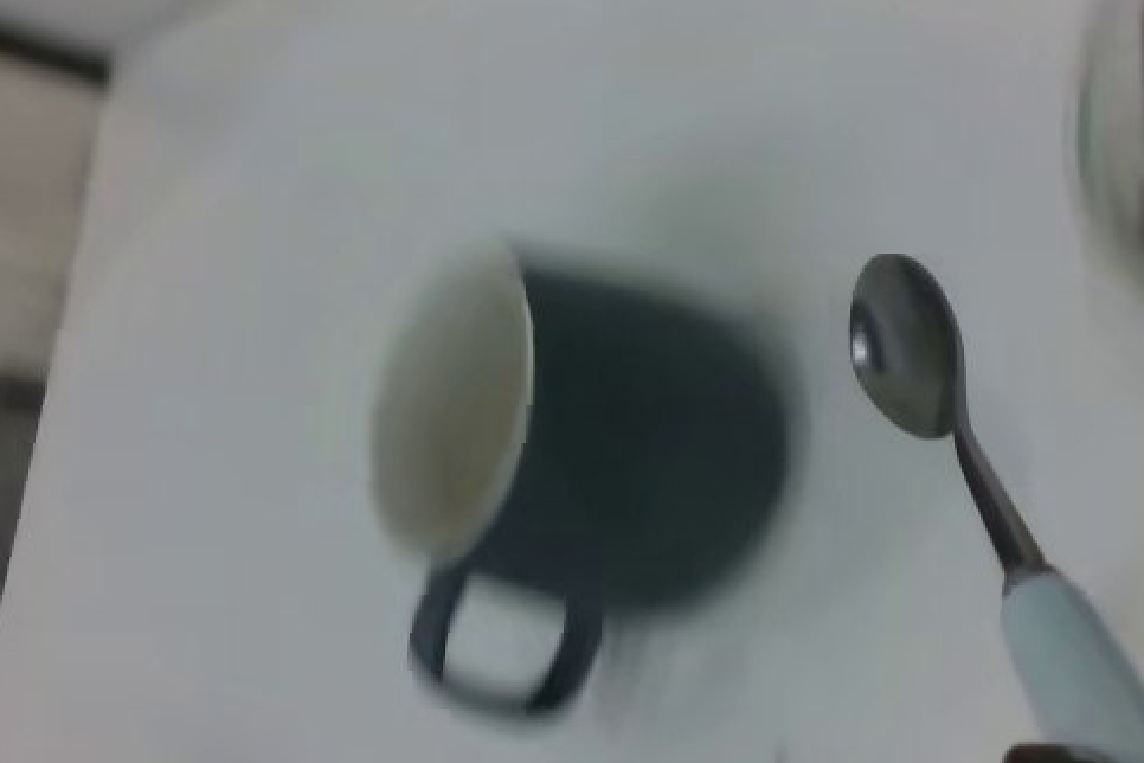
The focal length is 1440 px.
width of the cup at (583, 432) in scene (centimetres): 10.4
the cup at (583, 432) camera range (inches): 13.5
